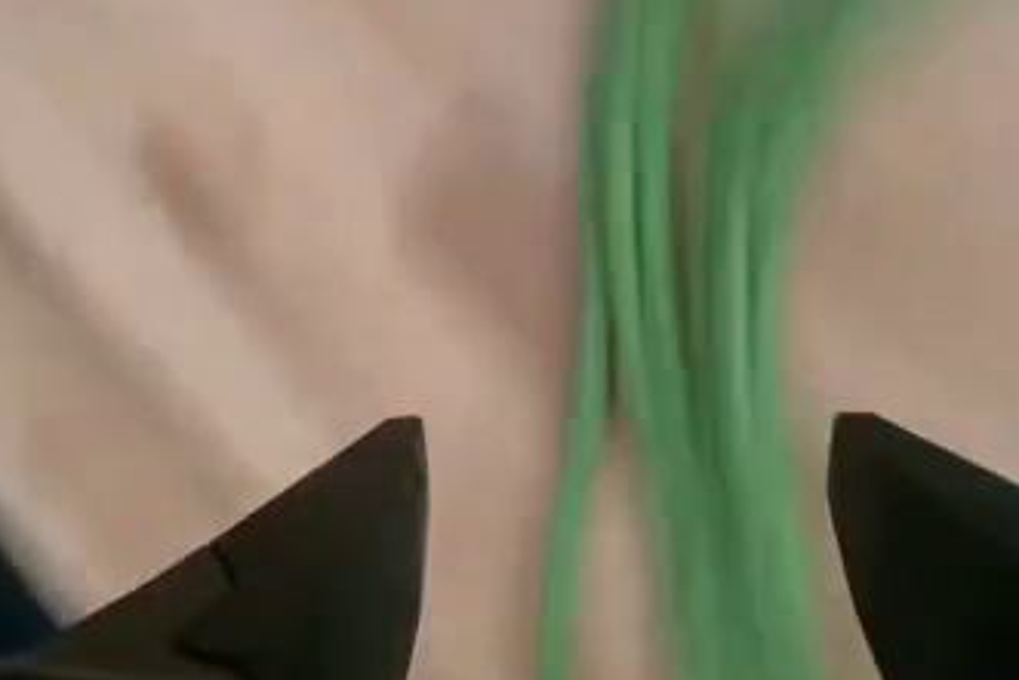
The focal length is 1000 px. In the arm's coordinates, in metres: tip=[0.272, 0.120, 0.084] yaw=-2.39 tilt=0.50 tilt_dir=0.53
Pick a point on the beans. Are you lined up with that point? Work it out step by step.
Beans: at (740, 229)
Going straight down, the gripper lands at: (840, 273)
Gap right in the image ≈ -0.019 m
Gap up in the image ≈ 0.006 m
Image right, in the arm's axes = (cos(yaw), sin(yaw)) = (cos(-2.39), sin(-2.39)) = (-0.731, -0.683)
Image up, in the arm's axes = (-sin(yaw), cos(yaw)) = (0.683, -0.731)
Move = gap right × image right + gap up × image up = -0.019 × (-0.731, -0.683) + 0.006 × (0.683, -0.731) = (0.018, 0.009) m
New position = tip + move = (0.272, 0.120) + (0.018, 0.009) = (0.290, 0.129) m
Distance to move = √(0.018² + 0.009²) = 0.02012 m
Lined up (within 0.02 m)? 0.02012 ≥ 0.02, so no
